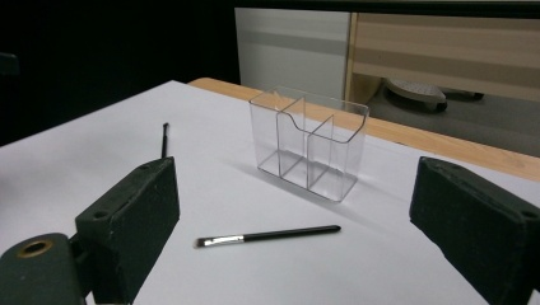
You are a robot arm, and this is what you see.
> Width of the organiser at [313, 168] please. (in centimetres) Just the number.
13.3
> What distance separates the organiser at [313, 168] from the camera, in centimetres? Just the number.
31.8
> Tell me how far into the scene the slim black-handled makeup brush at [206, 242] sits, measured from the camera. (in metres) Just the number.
0.288
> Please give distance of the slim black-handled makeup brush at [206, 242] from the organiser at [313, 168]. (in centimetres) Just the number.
14.2
